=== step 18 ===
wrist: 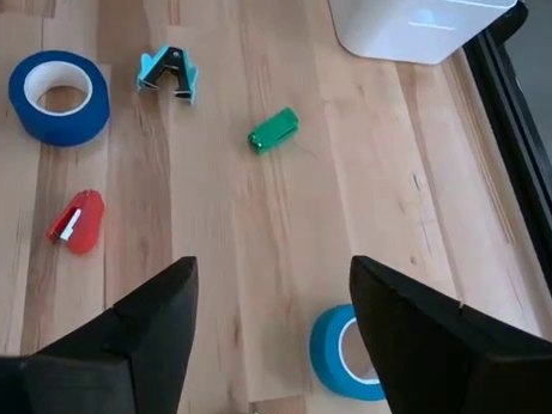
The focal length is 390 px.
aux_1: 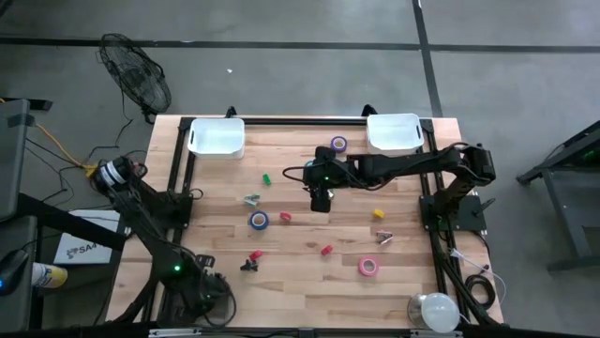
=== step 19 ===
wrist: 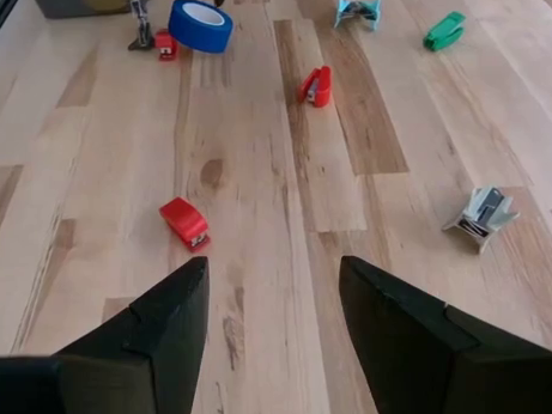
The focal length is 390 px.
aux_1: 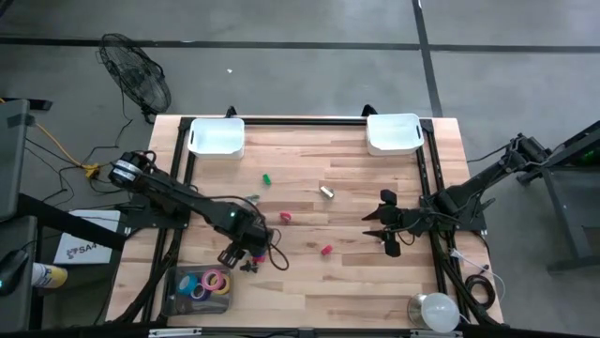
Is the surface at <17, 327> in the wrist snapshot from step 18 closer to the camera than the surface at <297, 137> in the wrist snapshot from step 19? Yes
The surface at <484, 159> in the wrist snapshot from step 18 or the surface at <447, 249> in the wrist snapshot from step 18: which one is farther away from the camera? The surface at <484, 159> in the wrist snapshot from step 18
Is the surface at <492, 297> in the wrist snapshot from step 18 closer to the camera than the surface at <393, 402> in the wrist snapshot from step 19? No
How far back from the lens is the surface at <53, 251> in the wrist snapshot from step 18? ~232 millimeters
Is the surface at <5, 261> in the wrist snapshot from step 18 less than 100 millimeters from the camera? No
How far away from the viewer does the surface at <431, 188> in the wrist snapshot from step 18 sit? ~351 millimeters
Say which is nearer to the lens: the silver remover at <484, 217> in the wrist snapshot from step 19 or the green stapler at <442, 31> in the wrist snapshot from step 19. The silver remover
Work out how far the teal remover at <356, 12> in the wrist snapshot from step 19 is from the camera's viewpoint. ~421 millimeters
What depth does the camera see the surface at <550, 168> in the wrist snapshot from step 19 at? ~315 millimeters
